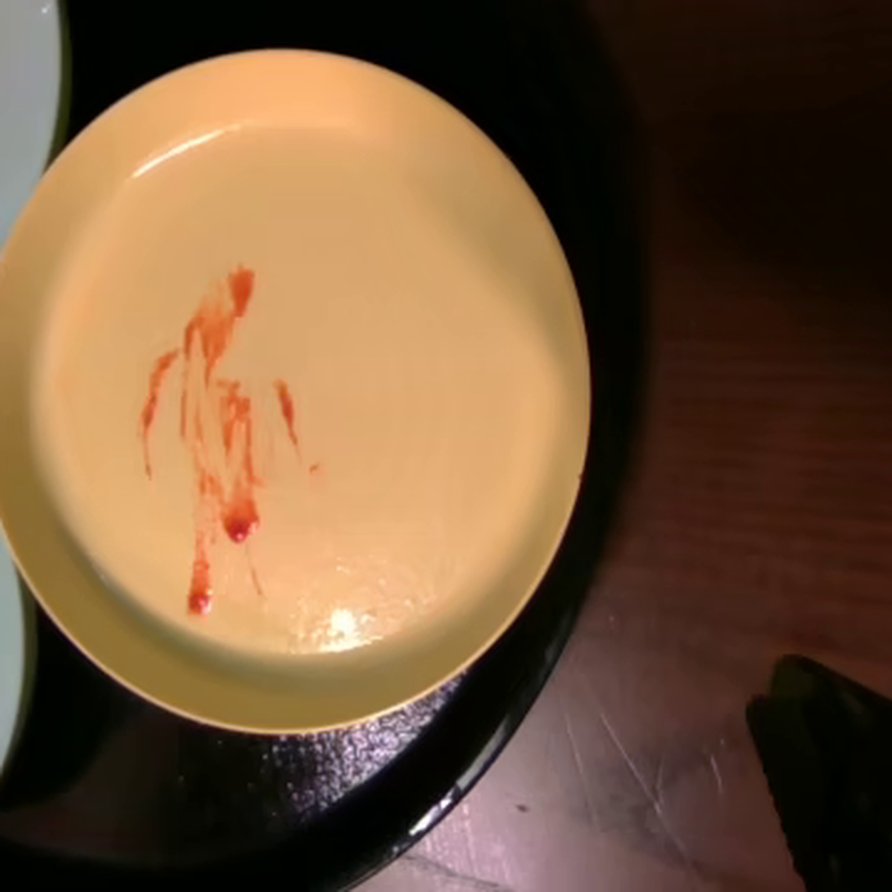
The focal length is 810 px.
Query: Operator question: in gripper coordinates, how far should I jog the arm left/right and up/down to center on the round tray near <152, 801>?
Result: 6.0 cm to the left and 13.6 cm down
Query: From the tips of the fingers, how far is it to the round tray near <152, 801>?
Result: approx. 18.5 cm
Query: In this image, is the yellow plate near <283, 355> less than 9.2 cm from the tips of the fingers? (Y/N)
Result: N
